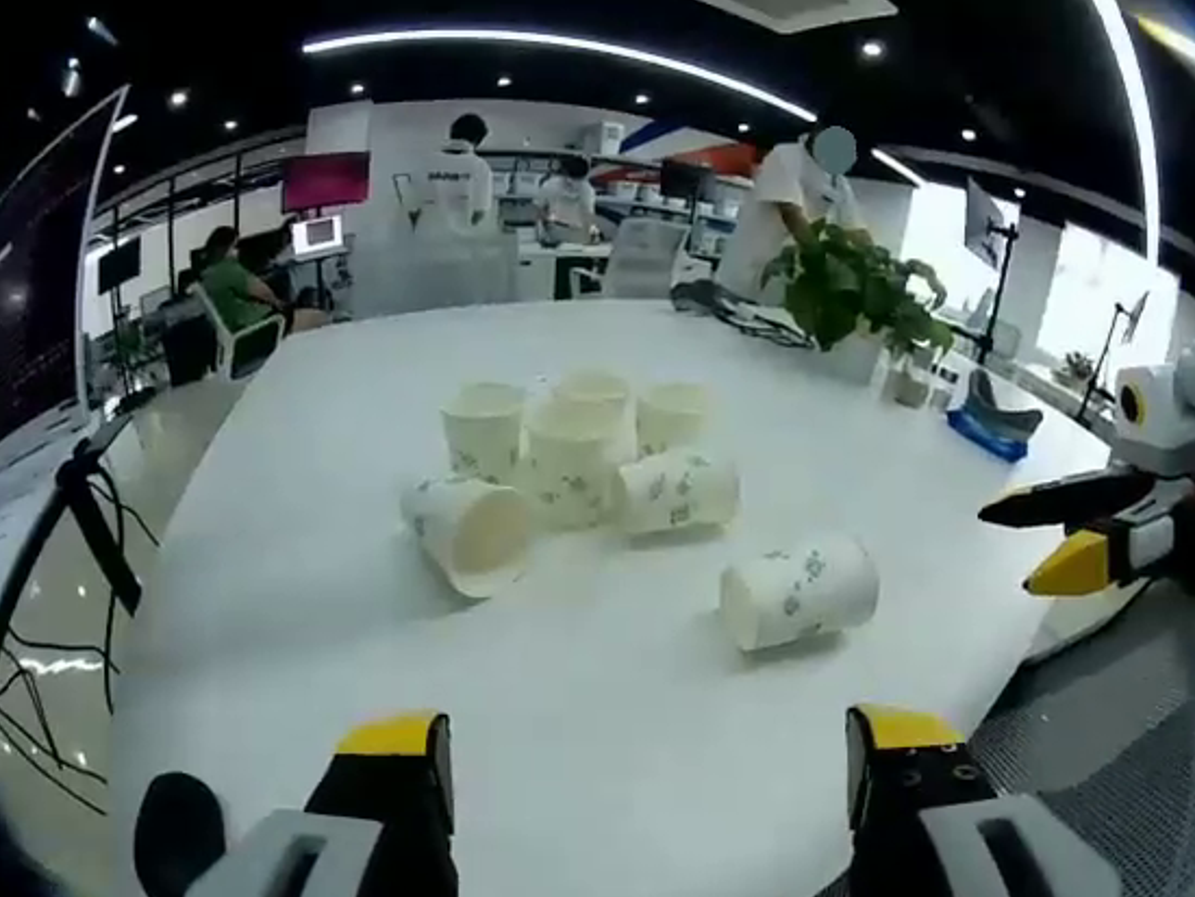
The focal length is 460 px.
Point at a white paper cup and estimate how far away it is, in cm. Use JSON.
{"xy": [670, 491], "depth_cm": 32.9}
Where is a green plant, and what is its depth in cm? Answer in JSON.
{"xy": [844, 285], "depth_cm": 68.8}
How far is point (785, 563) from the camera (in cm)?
25.9
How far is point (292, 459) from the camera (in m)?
0.385
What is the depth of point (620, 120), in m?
4.164
